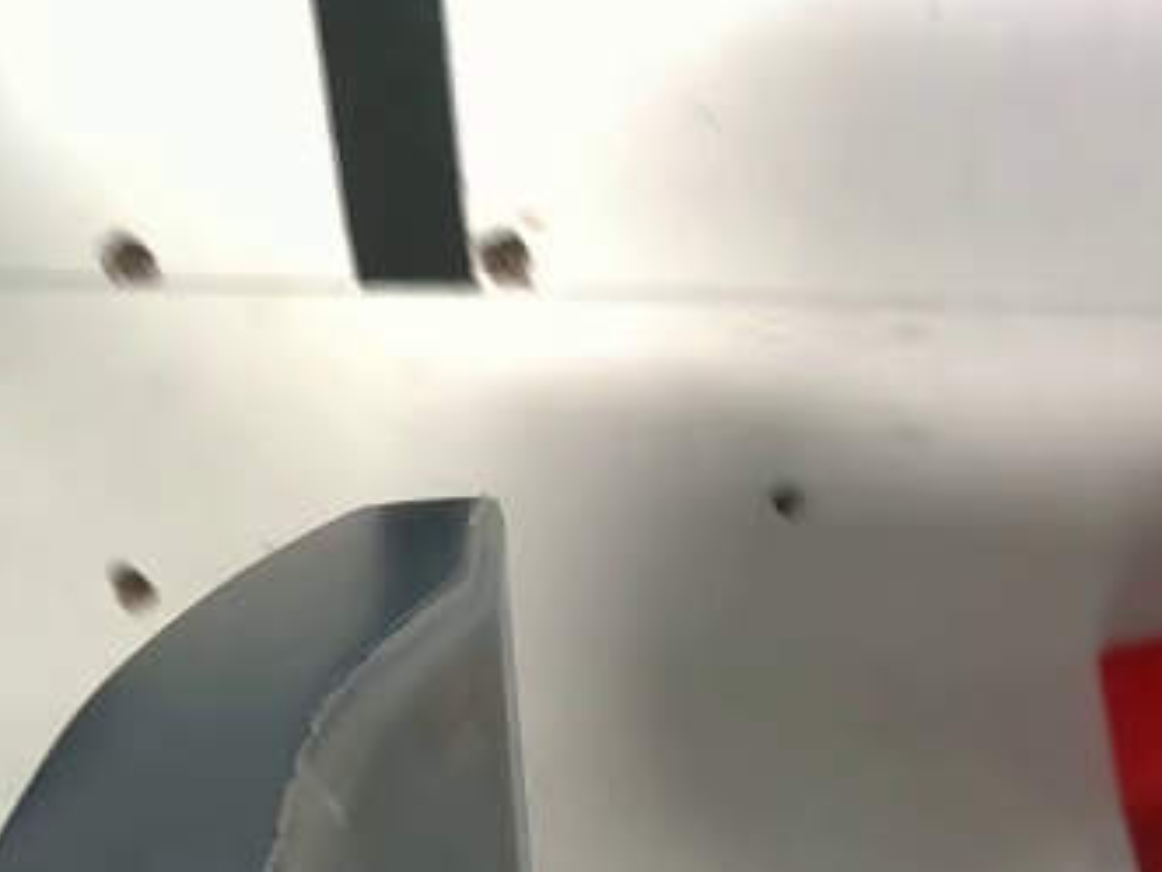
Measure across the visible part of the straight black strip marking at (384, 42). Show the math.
Physical span ≈ 1.9 cm
Edges: (322, 53), (446, 32)
Span in pixels = √((446 - 322)² + (53 - 32)²) = 126 px
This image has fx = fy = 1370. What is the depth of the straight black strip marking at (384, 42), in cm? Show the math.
Depth = focal length · physical span / span in pixels = 1370 · 1.9 / 126 = 20.7 cm
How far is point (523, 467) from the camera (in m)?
0.23
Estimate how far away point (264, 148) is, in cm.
20.9
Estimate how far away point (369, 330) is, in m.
0.22
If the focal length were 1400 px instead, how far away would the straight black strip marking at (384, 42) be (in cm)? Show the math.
Depth = focal length · physical span / span in pixels = 1400 · 1.9 / 126 = 21.1 cm
